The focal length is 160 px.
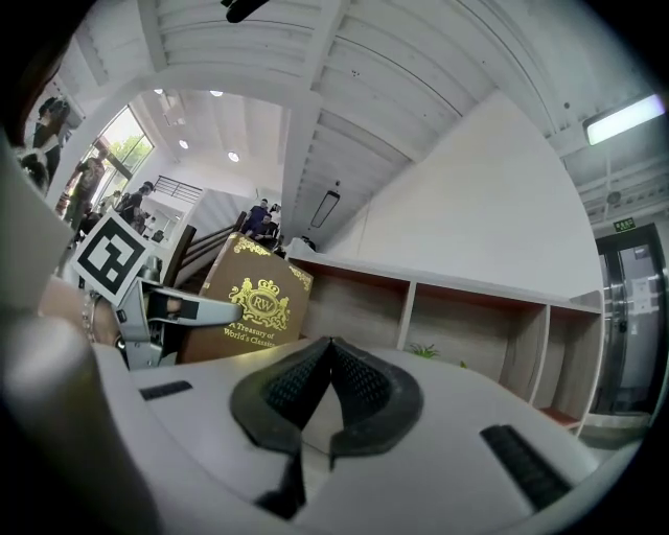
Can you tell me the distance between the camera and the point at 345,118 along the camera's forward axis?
1.091 m

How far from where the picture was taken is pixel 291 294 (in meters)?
0.248

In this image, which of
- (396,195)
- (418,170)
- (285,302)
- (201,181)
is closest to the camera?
(285,302)

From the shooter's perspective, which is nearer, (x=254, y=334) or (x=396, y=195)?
(x=254, y=334)

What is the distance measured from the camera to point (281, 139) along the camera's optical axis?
3.263 m

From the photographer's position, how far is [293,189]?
234.9cm

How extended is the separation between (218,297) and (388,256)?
1299mm

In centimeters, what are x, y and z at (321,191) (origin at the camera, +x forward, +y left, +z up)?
(247.3, 23.0, 117.7)

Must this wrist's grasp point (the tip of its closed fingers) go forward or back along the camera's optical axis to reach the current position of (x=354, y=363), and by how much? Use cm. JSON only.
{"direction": "back", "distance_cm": 2.4}

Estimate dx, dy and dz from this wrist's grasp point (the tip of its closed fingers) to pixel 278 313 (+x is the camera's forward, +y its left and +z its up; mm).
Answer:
(119, 79, -25)

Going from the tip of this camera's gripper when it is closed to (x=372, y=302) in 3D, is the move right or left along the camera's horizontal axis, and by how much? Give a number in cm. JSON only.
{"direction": "right", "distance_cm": 11.0}

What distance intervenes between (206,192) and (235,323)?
10.642 feet

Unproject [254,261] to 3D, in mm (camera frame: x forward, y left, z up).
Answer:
(213, 117, 1)

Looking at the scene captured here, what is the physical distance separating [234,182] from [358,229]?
5358 millimetres

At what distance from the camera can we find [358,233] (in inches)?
88.25

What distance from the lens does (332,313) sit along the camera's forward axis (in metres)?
0.449

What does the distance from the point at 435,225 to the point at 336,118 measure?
142.7cm

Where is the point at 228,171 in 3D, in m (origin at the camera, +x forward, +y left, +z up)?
(4.741, 3.994, 3.398)

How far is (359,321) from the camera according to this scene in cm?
41.7

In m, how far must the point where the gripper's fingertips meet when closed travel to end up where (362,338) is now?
0.337

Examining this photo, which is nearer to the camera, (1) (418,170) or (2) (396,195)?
(1) (418,170)

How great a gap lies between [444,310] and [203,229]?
12.114 feet

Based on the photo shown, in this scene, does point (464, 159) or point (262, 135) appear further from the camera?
point (262, 135)

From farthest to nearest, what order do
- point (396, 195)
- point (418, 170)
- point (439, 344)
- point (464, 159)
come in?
point (396, 195), point (418, 170), point (464, 159), point (439, 344)

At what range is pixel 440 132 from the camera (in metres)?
1.049

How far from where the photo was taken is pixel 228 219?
3.461 m

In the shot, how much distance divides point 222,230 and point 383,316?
13.711ft
